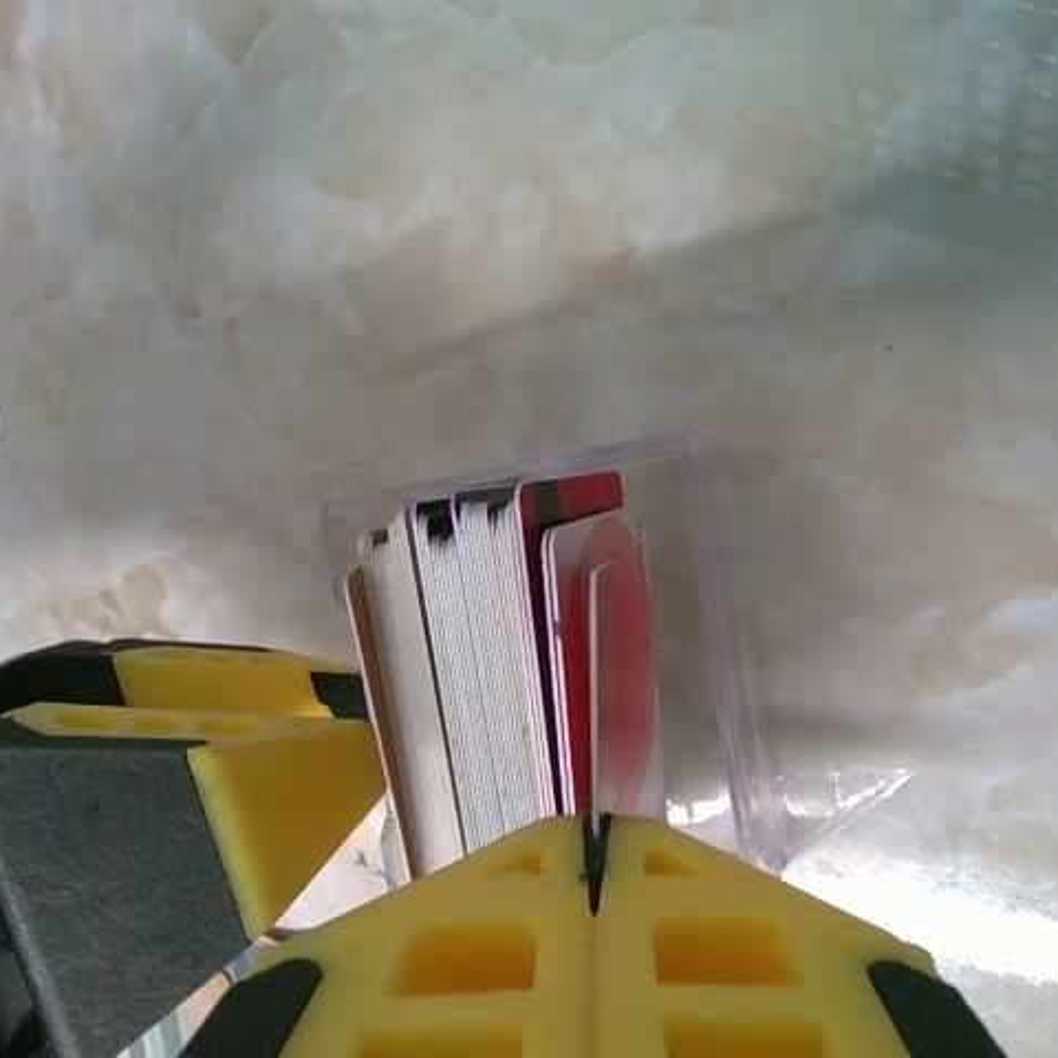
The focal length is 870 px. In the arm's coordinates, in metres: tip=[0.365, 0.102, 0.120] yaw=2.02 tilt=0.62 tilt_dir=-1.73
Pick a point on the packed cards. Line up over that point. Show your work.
Packed cards: at (472, 662)
Going straight down, the gripper lands at: (850, 652)
Offset right in the image ≈ -0.044 m
Offset up in the image ≈ 0.009 m
Image right, in the arm's axes = (cos(yaw), sin(yaw)) = (cos(2.02), sin(2.02)) = (-0.434, 0.901)
Image up, in the arm's axes = (-sin(yaw), cos(yaw)) = (-0.901, -0.434)
Move = offset right * image right + offset up * image up = -0.044 * (-0.434, 0.901) + 0.009 * (-0.901, -0.434) = (0.011, -0.044) m
New position = tip + move = (0.365, 0.102) + (0.011, -0.044) = (0.376, 0.058) m
Distance to move = sqrt(0.011^2 + (-0.044)^2) = 0.045 m
Lined up before moving (within 0.02 m)? 0.045 >= 0.02, so no
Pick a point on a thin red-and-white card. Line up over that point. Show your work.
Thin red-and-white card: at (598, 662)
Going straight down, the gripper lands at: (850, 652)
Offset right in the image ≈ -0.020 m
Offset up in the image ≈ 0.013 m
Image right, in the arm's axes = (cos(yaw), sin(yaw)) = (cos(2.02), sin(2.02)) = (-0.434, 0.901)
Image up, in the arm's axes = (-sin(yaw), cos(yaw)) = (-0.901, -0.434)
Move = offset right * image right + offset up * image up = -0.020 * (-0.434, 0.901) + 0.013 * (-0.901, -0.434) = (-0.003, -0.024) m
New position = tip + move = (0.365, 0.102) + (-0.003, -0.024) = (0.362, 0.078) m
Distance to move = sqrt((-0.003)^2 + (-0.024)^2) = 0.024 m
Lined up before moving (within 0.02 m)? 0.024 >= 0.02, so no
